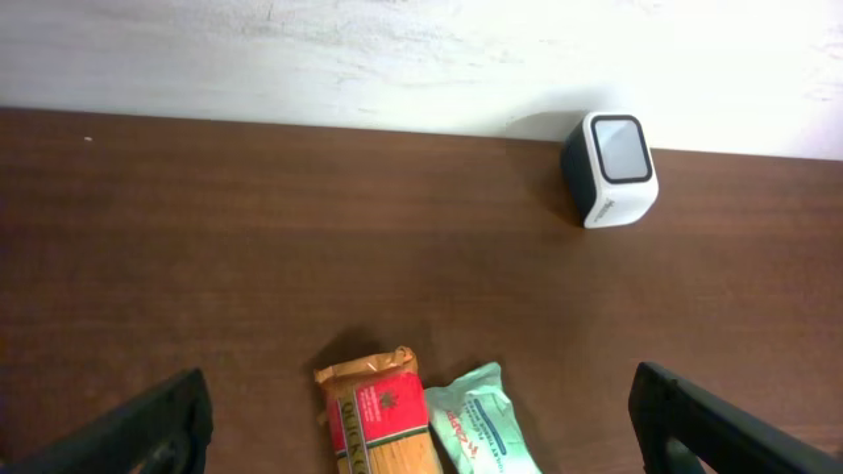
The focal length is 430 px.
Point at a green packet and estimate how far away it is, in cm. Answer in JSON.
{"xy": [469, 406], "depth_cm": 36.4}
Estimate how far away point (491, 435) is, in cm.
35.0
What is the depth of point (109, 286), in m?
0.387
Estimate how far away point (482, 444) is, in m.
0.345
